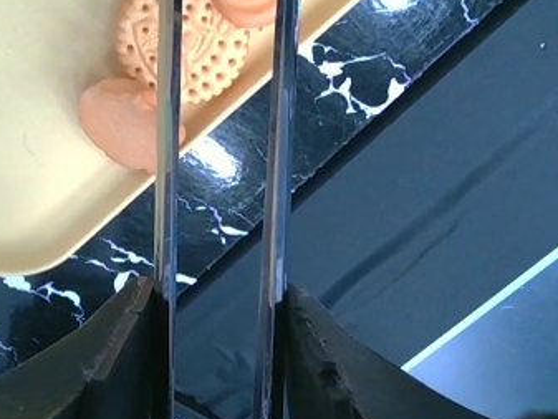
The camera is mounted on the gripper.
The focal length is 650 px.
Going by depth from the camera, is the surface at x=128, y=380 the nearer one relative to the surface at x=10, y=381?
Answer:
No.
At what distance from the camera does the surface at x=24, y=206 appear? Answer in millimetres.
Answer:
258mm.
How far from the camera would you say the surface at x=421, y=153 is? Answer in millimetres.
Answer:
287mm.
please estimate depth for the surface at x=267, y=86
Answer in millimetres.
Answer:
257mm.
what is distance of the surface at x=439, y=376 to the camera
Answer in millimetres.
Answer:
371mm.
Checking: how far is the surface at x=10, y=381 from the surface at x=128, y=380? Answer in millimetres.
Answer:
26mm.
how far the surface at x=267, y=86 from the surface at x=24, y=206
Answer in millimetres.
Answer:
110mm.
